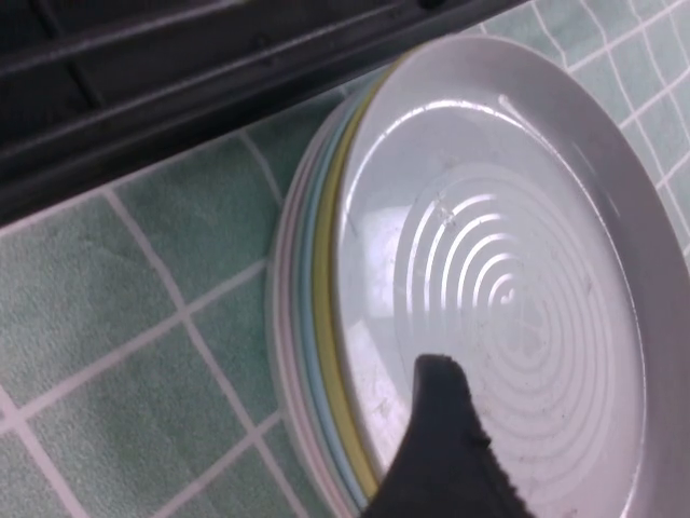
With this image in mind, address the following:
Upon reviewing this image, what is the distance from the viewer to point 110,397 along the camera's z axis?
0.476 feet

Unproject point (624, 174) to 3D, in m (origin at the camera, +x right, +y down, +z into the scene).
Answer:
(0.109, -0.036, 0.251)

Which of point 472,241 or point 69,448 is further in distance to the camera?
point 472,241

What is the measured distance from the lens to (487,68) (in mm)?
214

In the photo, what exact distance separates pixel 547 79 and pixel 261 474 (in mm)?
163

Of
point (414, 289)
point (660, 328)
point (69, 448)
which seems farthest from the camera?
point (660, 328)

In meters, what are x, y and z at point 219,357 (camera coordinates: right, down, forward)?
(-0.029, 0.022, 0.161)

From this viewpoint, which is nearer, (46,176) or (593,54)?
(46,176)

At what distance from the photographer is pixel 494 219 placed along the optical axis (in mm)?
222

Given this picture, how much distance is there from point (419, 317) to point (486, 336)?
3.0cm

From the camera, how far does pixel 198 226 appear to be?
16.6 centimetres

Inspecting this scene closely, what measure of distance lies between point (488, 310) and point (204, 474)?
106 mm

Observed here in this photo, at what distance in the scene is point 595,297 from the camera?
24.9 centimetres

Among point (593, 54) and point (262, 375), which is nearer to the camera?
point (262, 375)

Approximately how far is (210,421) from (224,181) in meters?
0.062

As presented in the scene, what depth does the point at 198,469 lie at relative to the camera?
0.492 feet

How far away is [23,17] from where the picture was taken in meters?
0.150

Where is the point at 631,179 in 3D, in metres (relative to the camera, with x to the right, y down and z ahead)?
(0.112, -0.034, 0.251)

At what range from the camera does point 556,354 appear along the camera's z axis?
0.227 metres

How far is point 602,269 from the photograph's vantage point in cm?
25.5

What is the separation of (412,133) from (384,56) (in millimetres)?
31

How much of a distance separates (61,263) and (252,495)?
0.227 ft

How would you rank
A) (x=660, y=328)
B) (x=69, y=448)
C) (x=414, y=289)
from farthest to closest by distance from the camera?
1. (x=660, y=328)
2. (x=414, y=289)
3. (x=69, y=448)
